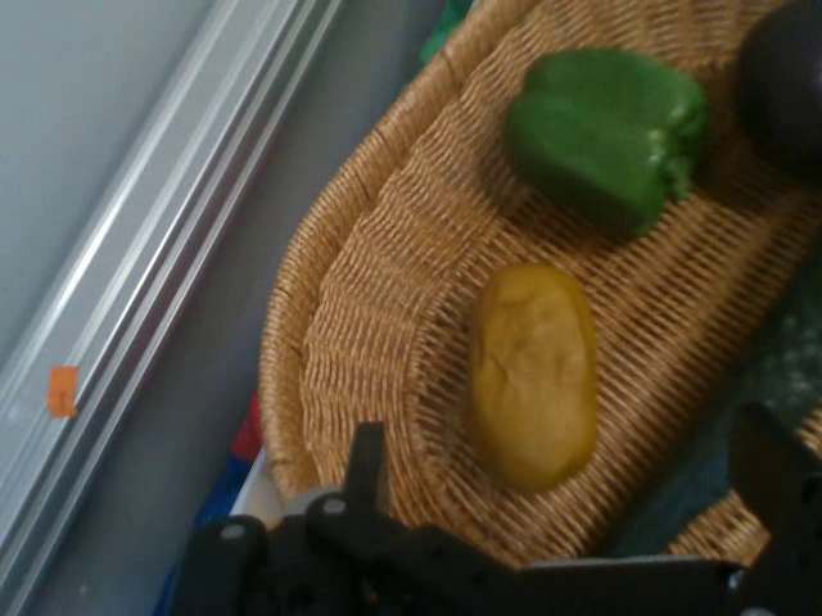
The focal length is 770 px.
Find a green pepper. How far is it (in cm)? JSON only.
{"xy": [605, 135], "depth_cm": 32.7}
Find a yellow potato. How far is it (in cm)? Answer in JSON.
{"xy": [532, 375], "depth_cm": 31.6}
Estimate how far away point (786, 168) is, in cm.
34.1
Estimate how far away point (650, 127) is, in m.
0.320
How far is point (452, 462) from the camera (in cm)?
35.9
